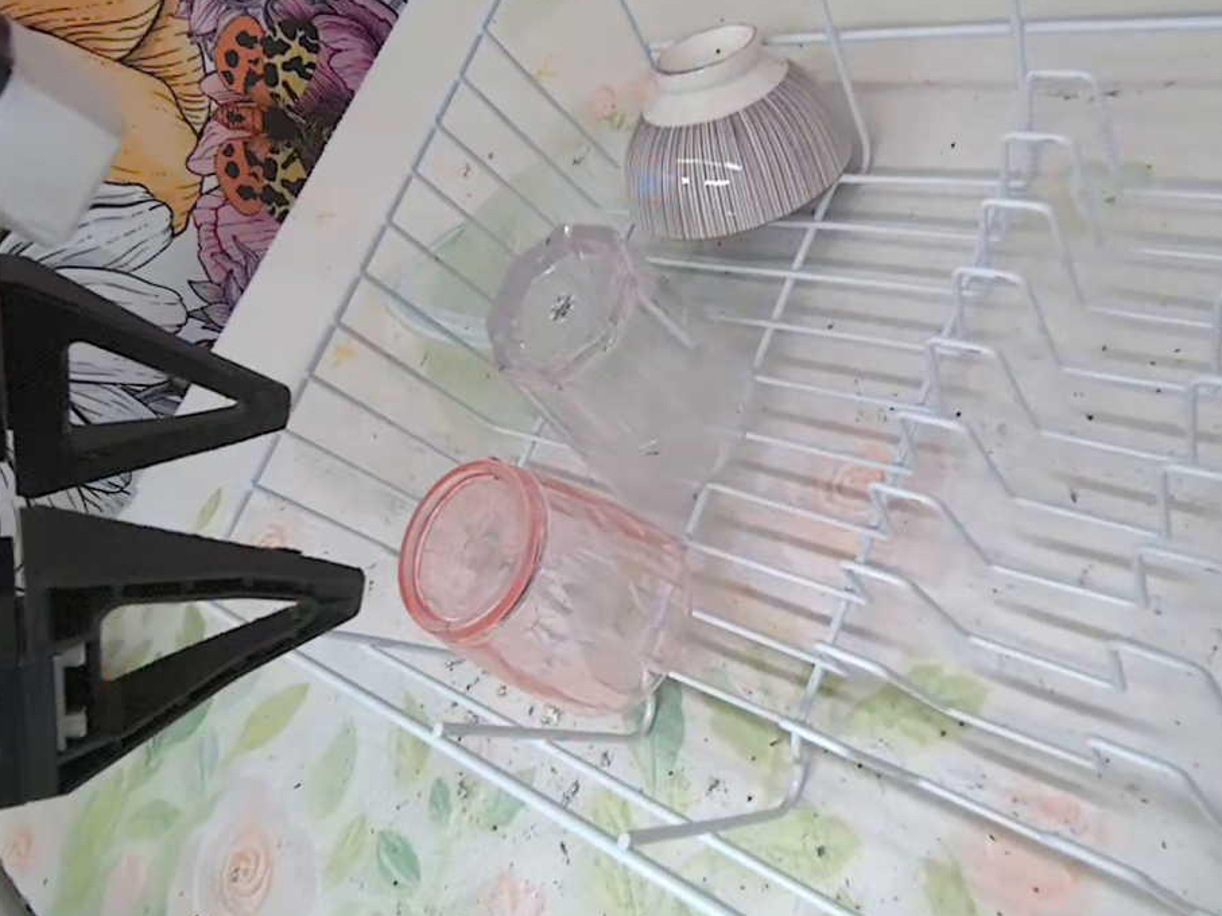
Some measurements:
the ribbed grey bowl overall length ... 10.8 cm
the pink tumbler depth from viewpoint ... 30.1 cm
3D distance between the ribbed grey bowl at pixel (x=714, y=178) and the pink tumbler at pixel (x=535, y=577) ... 19.4 cm
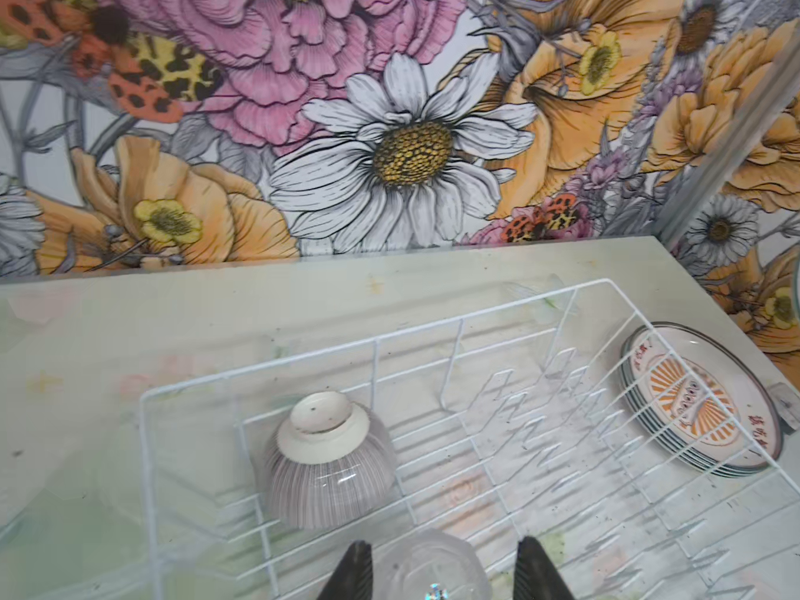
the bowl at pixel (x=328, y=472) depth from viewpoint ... 29.1 cm
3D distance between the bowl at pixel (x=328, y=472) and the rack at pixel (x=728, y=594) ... 39.8 cm
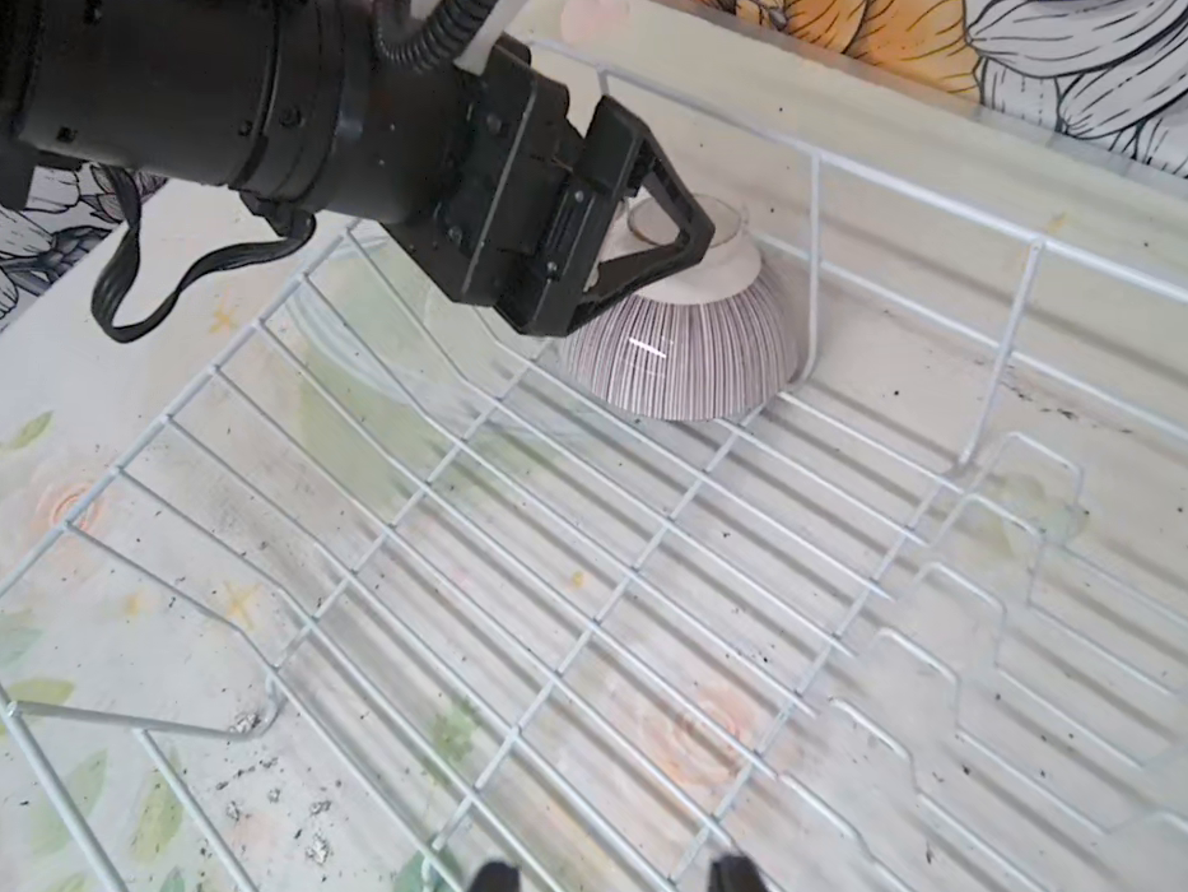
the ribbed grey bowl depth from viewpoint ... 35.1 cm
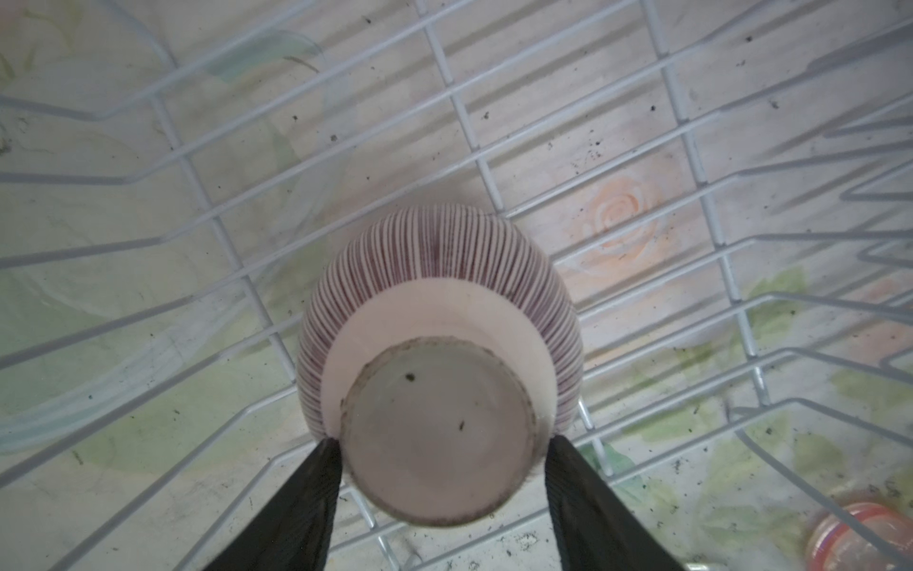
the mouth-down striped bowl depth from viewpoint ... 8.1 cm
